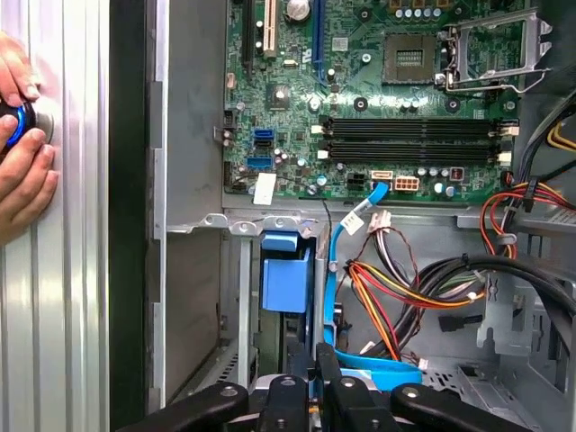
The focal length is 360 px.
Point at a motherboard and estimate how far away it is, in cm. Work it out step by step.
Location: (353, 94)
Edge pixels: (225, 92), (518, 103)
Apparent span = √((518 - 225)² + (103 - 92)²) = 293 px
True span ≈ 24.4 cm
Depth = focal length × true span / apparent span = 360 × 24.4 / 293 = 30.0 cm
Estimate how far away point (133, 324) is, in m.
0.172
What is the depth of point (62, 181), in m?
0.365
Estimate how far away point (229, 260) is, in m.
0.340
